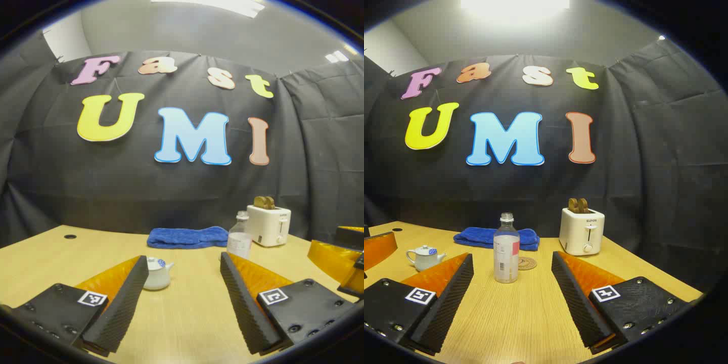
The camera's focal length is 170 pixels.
the folded blue towel @ (477, 237) or the round coaster @ (527, 262) farther away:
The folded blue towel
depth reading for the spot at pixel (613, 239):
75.5 cm
distance from camera to the white toaster @ (582, 229):
48.6 cm
the spot at pixel (642, 229) distance to camera:
74.1 cm
